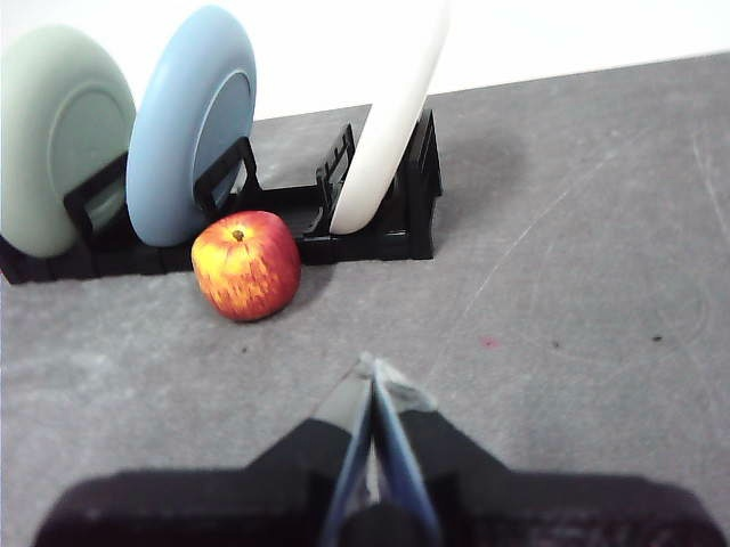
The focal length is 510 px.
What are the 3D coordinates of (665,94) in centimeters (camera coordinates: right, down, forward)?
(32.1, -19.6, 56.9)

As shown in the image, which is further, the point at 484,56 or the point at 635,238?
the point at 484,56

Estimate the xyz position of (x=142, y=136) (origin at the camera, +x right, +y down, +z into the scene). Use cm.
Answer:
(-14.9, -8.8, 33.3)

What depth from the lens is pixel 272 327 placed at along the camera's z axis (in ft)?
1.167

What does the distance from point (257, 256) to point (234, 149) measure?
16.9 centimetres

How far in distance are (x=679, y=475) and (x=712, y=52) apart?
0.642 metres

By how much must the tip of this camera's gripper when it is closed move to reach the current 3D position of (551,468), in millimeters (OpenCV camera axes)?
(80, 63, 98)

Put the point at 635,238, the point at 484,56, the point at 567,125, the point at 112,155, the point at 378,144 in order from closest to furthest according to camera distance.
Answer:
1. the point at 378,144
2. the point at 635,238
3. the point at 112,155
4. the point at 567,125
5. the point at 484,56

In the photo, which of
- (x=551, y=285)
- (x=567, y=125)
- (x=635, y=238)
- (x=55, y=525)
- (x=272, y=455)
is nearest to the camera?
(x=55, y=525)

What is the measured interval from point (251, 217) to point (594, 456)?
0.252 metres

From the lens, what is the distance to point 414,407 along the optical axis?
0.334ft

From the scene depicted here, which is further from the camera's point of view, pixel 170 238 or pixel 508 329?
pixel 170 238

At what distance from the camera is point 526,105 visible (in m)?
0.622

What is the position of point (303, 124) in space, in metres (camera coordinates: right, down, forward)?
(-0.099, -0.209, 0.729)

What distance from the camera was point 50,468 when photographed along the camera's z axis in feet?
0.938

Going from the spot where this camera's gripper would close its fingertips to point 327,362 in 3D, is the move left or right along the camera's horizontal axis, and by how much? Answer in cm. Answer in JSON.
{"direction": "left", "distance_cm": 2.8}

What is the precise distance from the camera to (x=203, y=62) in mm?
348

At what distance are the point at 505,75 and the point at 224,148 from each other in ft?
1.446

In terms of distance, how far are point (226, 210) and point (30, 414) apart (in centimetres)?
21.7

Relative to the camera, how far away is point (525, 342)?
0.299m

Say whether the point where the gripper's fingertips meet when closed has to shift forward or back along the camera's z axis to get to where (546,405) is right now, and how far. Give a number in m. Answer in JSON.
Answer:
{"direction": "forward", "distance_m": 0.126}

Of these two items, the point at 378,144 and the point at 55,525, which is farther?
the point at 378,144

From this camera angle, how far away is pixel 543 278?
1.128ft

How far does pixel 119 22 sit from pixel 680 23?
0.754m

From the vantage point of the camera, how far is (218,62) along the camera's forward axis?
1.192ft

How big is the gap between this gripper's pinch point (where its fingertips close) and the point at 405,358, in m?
0.176

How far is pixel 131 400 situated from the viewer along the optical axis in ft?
1.053
